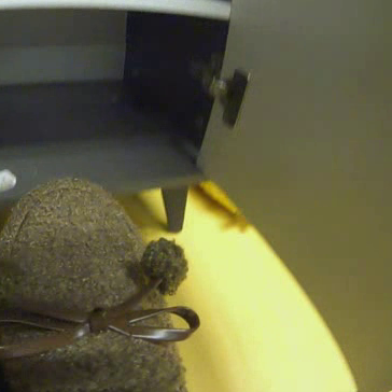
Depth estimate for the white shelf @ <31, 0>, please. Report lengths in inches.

7.9 inches.

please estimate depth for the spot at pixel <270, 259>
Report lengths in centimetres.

It's about 52.4 centimetres away.

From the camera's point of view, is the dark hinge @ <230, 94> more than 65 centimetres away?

No.

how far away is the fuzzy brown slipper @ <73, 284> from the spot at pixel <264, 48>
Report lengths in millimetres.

Straight line: 263 millimetres.

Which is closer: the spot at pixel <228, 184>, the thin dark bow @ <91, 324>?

That's the thin dark bow @ <91, 324>.

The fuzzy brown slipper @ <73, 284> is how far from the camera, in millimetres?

122 millimetres from the camera.

